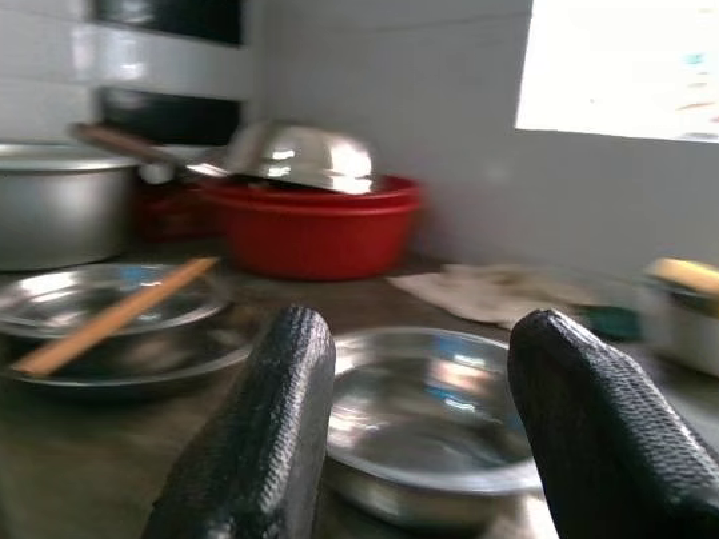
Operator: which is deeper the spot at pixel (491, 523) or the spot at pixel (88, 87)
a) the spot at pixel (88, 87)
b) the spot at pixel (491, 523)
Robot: a
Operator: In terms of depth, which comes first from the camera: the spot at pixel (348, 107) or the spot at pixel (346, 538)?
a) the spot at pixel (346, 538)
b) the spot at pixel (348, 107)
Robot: a
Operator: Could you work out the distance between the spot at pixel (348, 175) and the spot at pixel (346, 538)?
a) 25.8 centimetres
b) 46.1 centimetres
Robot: b
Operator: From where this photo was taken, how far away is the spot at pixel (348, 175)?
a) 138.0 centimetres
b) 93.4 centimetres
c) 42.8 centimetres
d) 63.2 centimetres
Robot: d
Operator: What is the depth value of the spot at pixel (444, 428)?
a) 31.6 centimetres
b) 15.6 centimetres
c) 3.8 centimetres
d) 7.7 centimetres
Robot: a
